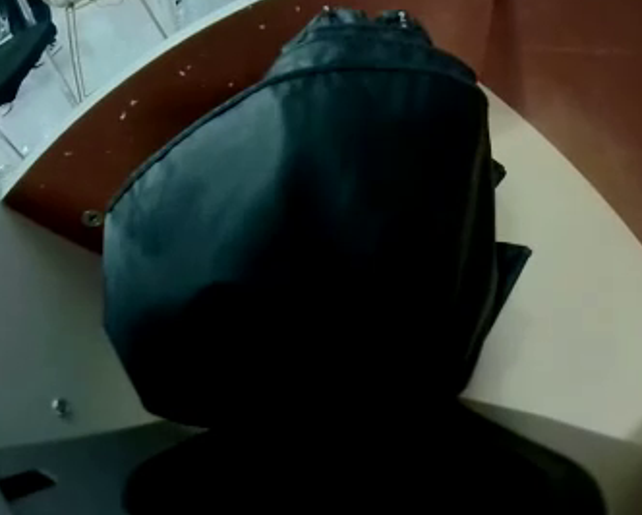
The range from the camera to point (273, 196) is 7.4 centimetres.
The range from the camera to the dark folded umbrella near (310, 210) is 7.5 centimetres.
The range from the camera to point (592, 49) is 8.2 centimetres.
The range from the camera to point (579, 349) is 10.4 centimetres.
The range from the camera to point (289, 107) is 7.4 centimetres.
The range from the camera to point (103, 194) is 12.7 centimetres.
